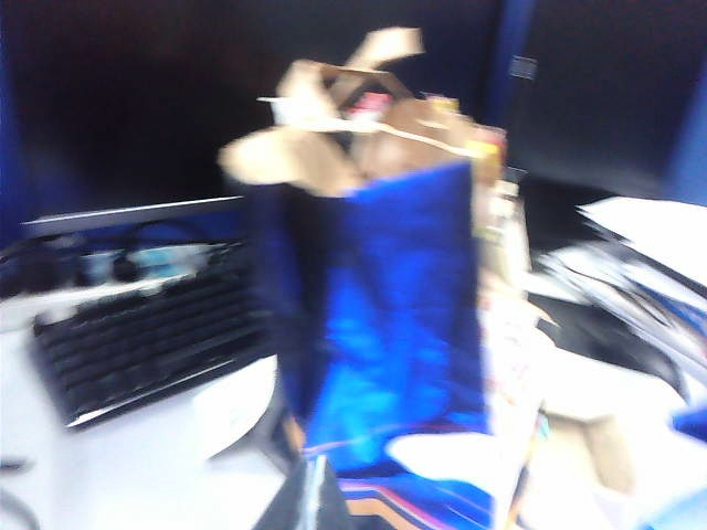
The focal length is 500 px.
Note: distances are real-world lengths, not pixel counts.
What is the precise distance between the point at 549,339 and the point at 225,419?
1.037ft

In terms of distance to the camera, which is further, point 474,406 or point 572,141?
point 572,141

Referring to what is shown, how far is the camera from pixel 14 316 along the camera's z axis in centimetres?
52.9

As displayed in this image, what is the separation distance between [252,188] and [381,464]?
0.176 meters

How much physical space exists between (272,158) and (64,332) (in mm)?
312

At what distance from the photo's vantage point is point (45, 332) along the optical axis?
478mm

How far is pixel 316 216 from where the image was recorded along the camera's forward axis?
0.229 meters

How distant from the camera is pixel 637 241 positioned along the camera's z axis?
71.5 centimetres

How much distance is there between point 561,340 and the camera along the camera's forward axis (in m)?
0.668

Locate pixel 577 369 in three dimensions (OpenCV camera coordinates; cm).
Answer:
(23.0, 11.0, 54.0)

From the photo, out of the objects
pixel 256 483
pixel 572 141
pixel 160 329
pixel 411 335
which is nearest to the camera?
pixel 411 335

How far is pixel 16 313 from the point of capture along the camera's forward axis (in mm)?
529

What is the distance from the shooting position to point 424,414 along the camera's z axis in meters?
0.278

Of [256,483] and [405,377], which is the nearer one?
[405,377]

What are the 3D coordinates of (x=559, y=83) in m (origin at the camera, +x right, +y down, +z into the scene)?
(0.291, -0.271, 0.747)

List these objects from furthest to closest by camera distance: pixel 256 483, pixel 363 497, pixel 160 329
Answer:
1. pixel 160 329
2. pixel 256 483
3. pixel 363 497

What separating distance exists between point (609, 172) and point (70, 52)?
78.5 cm

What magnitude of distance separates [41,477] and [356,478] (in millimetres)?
263

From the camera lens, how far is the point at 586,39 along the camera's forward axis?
0.722m

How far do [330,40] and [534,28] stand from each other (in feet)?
1.039

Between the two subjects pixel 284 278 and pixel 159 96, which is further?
pixel 159 96

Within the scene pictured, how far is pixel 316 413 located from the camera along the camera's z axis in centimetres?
27.0

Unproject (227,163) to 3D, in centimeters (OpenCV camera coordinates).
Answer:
(-14.8, -11.1, 54.5)
